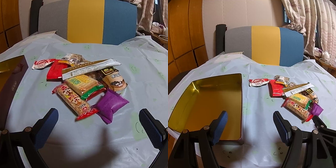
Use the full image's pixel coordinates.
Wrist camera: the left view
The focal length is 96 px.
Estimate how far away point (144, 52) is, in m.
0.489
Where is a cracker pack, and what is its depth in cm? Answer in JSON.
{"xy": [82, 85], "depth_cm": 22.1}
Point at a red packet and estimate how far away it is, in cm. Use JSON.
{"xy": [56, 69], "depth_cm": 26.8}
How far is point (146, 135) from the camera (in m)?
0.161
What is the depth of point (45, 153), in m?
0.117
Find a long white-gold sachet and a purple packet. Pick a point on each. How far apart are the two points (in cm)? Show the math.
Long white-gold sachet: at (89, 68), depth ≈ 26.9 cm
Purple packet: at (110, 105), depth ≈ 19.2 cm
Gap in the image plane ≈ 9.8 cm
Depth gap = 26.9 - 19.2 = 7.7 cm
Total distance = √(gap in the image plane² + depth gap²) = √(9.8² + 7.7²) = 12.5 cm
